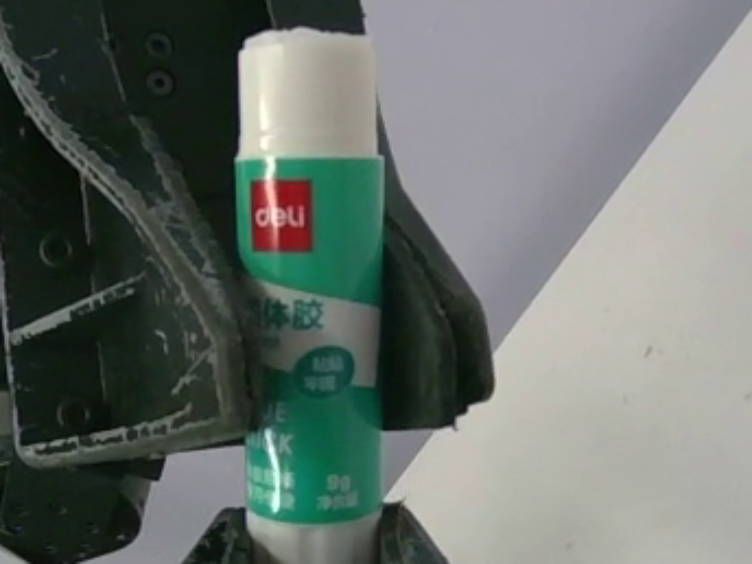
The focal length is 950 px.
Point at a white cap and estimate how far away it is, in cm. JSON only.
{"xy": [302, 66], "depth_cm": 11.5}
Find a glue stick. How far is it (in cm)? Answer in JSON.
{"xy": [309, 165], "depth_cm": 11.6}
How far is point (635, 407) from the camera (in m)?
0.621
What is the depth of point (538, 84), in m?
0.749
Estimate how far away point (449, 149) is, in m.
0.758
